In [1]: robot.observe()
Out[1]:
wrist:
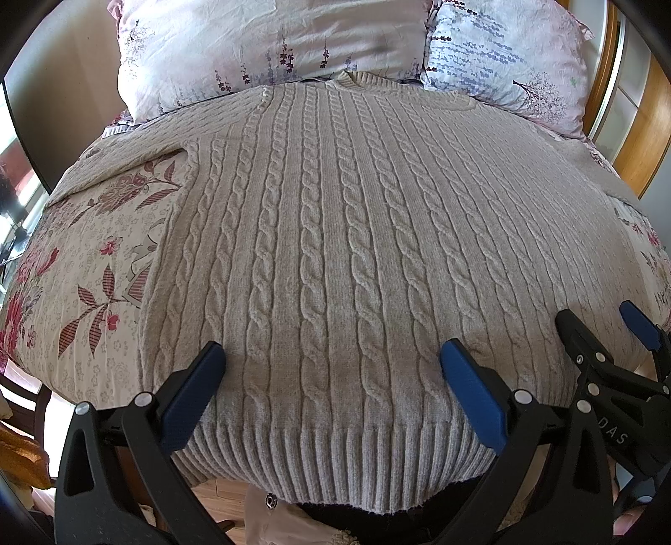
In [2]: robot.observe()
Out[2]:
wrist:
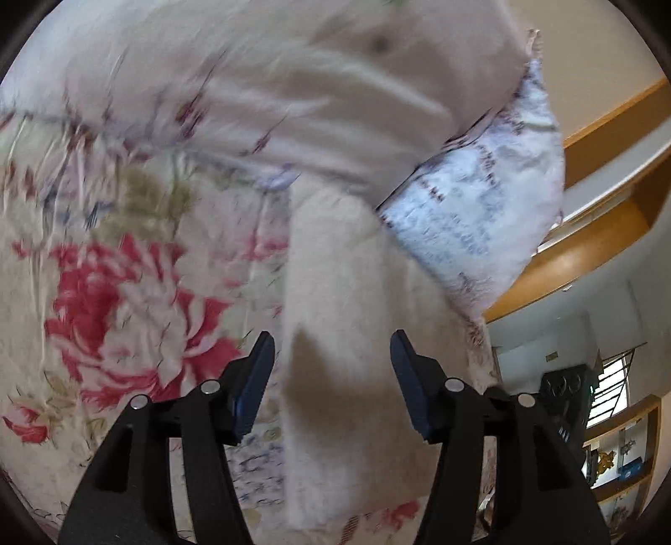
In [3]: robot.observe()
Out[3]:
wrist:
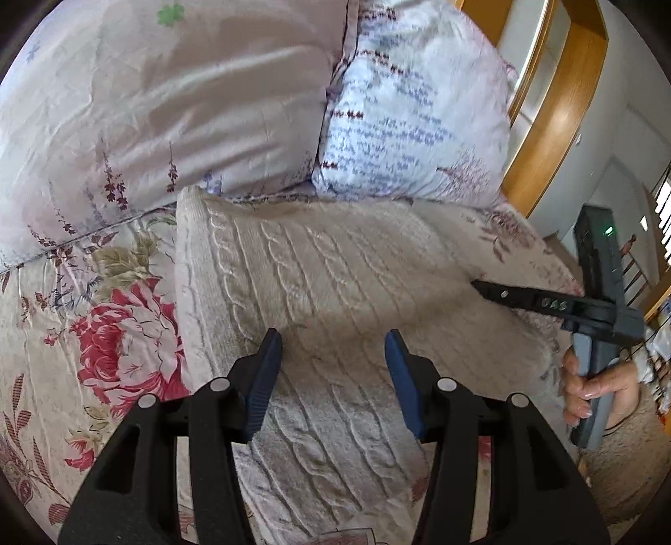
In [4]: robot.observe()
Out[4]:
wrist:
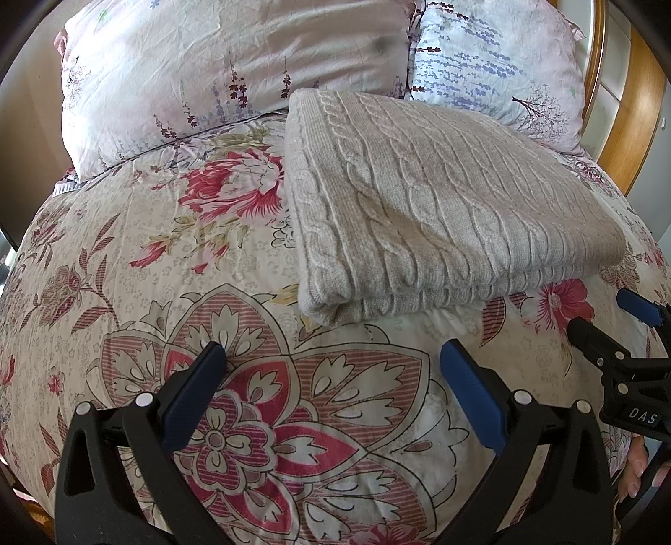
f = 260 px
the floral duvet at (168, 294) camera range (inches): 5.0
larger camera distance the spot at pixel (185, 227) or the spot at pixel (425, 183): spot at pixel (185, 227)
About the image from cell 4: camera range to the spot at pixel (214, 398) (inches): 3.8
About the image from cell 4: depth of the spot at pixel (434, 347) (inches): 4.4
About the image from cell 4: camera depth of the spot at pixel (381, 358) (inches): 4.3
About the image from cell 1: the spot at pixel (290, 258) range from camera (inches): 5.3
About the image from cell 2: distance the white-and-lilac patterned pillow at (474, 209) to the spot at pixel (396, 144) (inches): 5.8
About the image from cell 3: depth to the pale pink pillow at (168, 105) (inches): 5.3
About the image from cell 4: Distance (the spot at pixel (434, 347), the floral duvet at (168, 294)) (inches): 5.8
